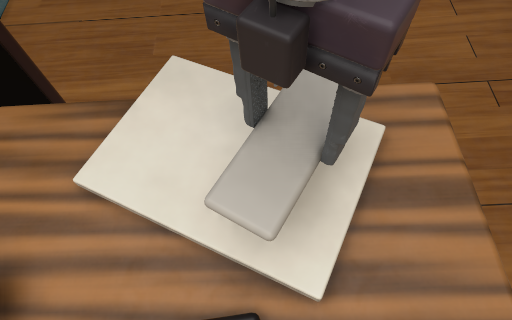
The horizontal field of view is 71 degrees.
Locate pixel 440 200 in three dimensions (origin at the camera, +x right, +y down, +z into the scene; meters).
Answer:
(0.186, 0.041, 0.361)

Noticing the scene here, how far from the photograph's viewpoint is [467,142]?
128.6 centimetres

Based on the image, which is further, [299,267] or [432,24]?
[432,24]

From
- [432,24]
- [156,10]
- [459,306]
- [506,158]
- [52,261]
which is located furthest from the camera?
[156,10]

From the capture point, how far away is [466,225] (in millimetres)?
347

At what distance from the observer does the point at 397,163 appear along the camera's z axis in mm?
384

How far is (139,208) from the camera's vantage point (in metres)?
0.358

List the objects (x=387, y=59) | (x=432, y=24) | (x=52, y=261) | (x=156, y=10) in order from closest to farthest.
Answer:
1. (x=387, y=59)
2. (x=52, y=261)
3. (x=432, y=24)
4. (x=156, y=10)

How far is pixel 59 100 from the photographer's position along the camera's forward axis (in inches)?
36.85

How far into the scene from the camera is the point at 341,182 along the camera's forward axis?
360mm

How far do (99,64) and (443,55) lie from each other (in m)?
1.478

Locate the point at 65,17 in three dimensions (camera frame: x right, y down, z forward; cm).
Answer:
(-93.4, -69.9, 175.9)

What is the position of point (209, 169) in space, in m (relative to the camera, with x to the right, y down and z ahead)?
(-0.049, 0.010, 0.376)

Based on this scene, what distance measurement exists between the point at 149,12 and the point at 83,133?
1516 mm

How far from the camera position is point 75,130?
430 millimetres

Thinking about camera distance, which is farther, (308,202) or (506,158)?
(506,158)

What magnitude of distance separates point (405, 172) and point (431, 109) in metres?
0.094

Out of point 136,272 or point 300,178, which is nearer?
point 300,178

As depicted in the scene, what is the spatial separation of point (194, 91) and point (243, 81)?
0.572 ft

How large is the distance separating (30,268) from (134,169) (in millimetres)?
135

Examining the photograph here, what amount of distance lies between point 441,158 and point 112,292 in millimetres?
358

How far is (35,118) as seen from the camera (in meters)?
0.443

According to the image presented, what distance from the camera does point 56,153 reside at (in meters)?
0.415
